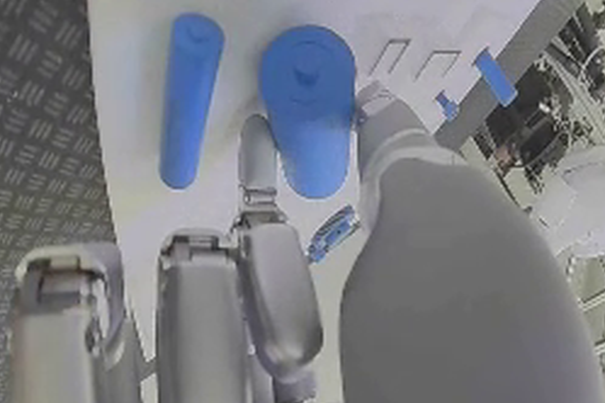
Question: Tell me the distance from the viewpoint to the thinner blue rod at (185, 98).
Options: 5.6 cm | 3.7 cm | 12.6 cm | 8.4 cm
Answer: 8.4 cm

